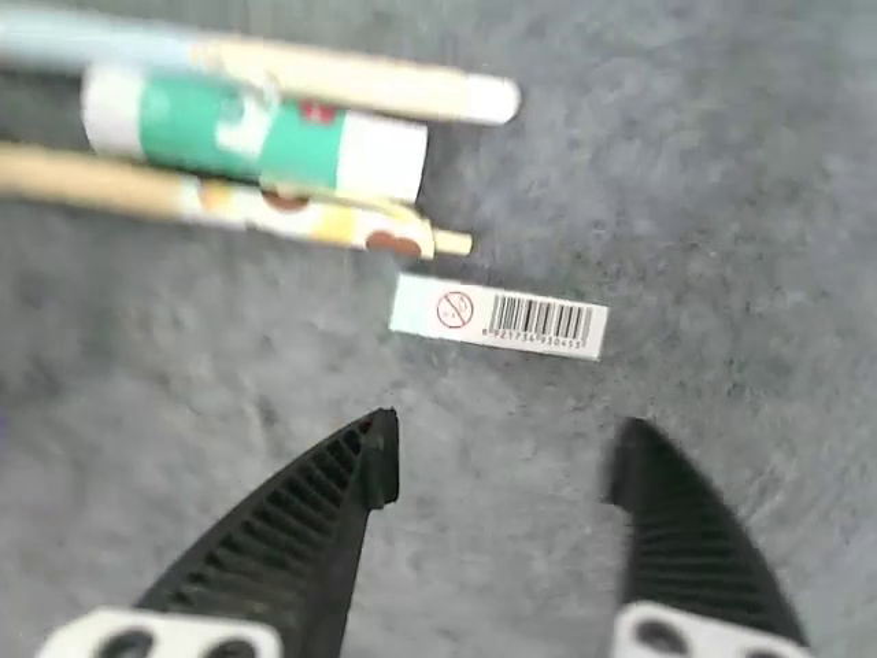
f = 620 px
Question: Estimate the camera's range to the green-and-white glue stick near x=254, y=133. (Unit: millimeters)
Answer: approximately 155 mm

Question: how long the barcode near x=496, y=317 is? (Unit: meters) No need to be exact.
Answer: approximately 0.03 m

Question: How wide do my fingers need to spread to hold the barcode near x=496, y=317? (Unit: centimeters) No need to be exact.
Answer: approximately 1 cm

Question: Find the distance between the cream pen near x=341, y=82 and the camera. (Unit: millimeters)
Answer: approximately 169 mm

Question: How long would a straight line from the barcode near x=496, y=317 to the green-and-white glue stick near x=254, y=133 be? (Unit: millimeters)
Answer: approximately 79 mm

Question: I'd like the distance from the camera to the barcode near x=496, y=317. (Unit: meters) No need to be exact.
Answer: approximately 0.17 m

